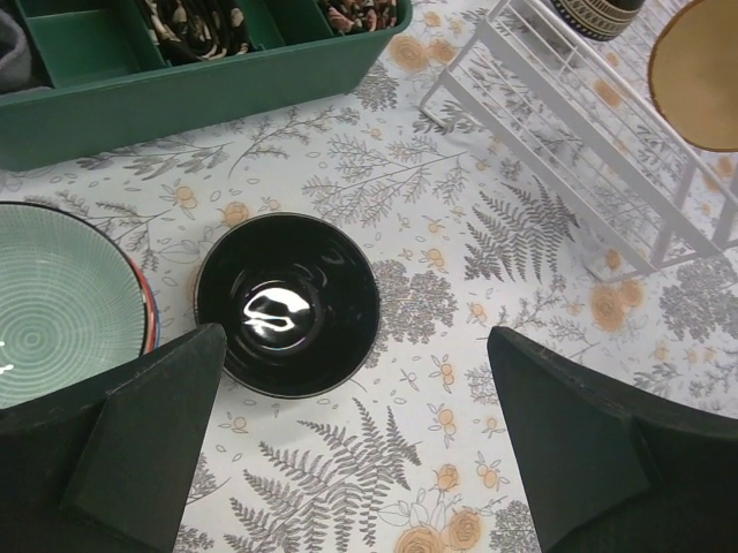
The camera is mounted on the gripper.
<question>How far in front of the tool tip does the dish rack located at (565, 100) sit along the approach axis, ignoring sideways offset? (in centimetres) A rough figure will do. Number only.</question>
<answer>23</answer>
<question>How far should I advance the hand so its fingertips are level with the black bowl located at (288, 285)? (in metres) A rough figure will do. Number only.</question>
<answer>0.11</answer>
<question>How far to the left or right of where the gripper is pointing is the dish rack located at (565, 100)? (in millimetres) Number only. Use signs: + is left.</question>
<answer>-149</answer>
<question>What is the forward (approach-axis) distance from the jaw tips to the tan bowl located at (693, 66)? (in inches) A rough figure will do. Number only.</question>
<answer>10</answer>
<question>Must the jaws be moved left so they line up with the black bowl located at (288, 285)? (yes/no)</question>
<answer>Yes</answer>
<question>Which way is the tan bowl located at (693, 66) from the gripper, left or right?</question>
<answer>right</answer>
